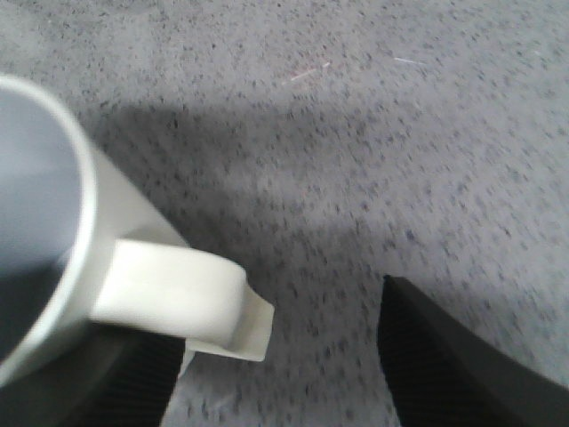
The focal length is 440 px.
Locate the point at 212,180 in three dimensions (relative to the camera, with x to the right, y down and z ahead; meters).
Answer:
(-0.031, -0.010, 0.198)

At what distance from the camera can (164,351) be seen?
0.094m

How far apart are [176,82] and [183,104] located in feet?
0.049

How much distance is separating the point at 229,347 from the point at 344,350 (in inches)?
2.60

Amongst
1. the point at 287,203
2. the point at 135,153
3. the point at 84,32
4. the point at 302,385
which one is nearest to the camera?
the point at 302,385

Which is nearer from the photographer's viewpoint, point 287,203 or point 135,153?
point 287,203

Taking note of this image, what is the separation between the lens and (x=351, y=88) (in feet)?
0.684

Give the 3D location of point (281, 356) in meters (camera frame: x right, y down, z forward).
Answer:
(0.000, 0.057, 0.164)

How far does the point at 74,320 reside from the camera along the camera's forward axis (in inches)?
3.35

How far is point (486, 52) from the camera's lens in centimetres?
20.7

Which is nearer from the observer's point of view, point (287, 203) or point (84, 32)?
point (287, 203)

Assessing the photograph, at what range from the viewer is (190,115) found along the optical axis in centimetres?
21.4

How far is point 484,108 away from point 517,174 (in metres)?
0.034

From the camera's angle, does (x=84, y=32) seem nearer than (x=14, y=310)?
No

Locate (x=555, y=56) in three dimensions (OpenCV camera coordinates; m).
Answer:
(0.125, -0.067, 0.202)

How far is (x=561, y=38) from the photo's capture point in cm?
20.5

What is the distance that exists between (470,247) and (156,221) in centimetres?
12.0

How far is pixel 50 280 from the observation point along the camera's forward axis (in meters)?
0.185

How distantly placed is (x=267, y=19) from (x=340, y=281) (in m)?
0.145

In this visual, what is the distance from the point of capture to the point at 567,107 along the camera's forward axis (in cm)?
19.1

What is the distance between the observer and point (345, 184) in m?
0.189

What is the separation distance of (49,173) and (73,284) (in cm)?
6.9

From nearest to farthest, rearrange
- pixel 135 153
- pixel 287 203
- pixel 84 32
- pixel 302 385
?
1. pixel 302 385
2. pixel 287 203
3. pixel 135 153
4. pixel 84 32
